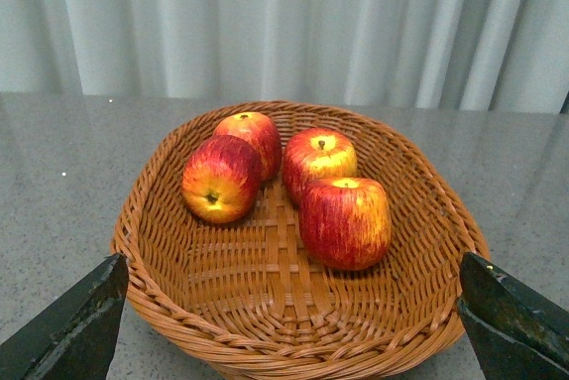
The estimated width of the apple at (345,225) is 6.3cm.
